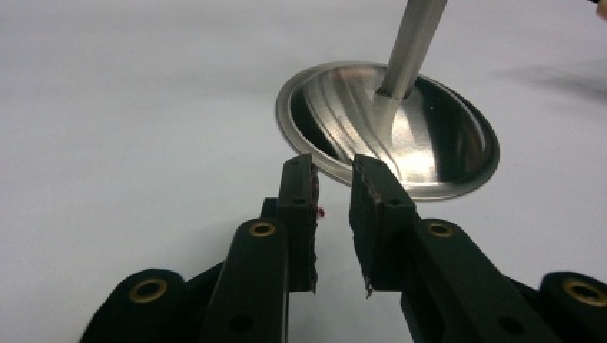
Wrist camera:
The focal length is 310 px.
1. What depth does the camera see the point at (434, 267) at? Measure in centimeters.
6.1
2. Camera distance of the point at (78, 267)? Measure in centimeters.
11.9
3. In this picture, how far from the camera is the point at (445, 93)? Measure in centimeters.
22.5
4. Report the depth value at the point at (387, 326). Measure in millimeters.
116
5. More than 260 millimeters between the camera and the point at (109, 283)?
no
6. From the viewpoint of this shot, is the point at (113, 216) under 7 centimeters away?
no
